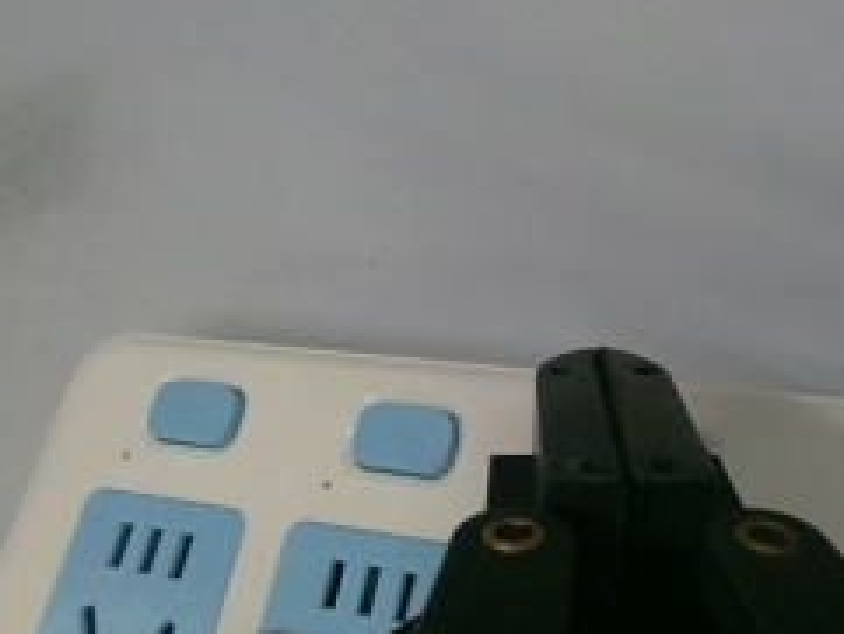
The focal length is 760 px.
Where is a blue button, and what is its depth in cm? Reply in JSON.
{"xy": [404, 439], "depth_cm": 12.9}
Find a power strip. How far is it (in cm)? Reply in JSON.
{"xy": [215, 513], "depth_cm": 13.2}
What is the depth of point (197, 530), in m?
0.131
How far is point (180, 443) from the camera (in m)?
0.138
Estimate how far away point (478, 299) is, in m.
0.169
